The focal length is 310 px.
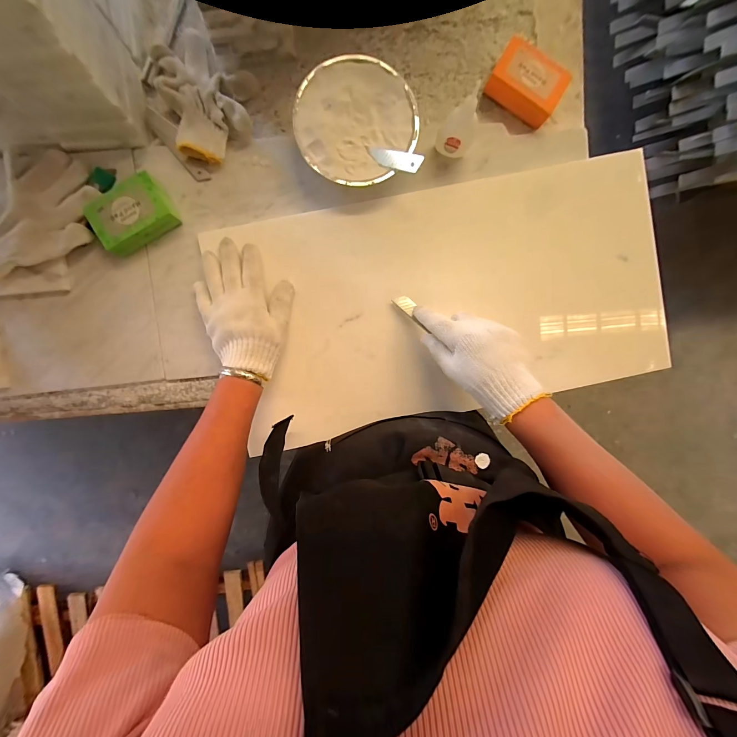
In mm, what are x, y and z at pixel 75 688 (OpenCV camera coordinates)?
(-148, 162, 157)

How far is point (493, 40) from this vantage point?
0.43 metres

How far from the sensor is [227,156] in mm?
411

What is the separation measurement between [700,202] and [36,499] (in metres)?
3.07

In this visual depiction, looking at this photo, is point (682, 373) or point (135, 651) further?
point (682, 373)

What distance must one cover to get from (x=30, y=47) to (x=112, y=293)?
0.24 meters

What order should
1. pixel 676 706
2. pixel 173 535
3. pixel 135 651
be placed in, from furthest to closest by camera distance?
pixel 173 535 → pixel 135 651 → pixel 676 706

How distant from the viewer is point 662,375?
1.39 m

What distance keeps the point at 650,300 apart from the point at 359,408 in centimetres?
44.2

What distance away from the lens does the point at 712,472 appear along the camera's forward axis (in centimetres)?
138.8

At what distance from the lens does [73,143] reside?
0.40m

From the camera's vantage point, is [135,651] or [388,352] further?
[388,352]

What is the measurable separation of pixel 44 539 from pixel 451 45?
2.04 metres

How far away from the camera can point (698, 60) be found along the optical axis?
0.94m

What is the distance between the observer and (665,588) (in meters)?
0.16

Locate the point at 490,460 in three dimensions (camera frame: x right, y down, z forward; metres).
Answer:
(0.123, 0.093, 0.313)

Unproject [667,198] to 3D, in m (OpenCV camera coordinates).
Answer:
(1.271, -0.720, 1.318)

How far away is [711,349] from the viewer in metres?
1.40

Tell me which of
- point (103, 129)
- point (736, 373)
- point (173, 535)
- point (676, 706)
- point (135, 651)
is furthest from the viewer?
point (736, 373)

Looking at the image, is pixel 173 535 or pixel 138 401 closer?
pixel 173 535

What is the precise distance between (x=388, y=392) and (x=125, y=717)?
0.34 metres

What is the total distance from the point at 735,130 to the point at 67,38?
1.51 meters

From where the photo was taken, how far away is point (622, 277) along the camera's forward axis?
0.44m
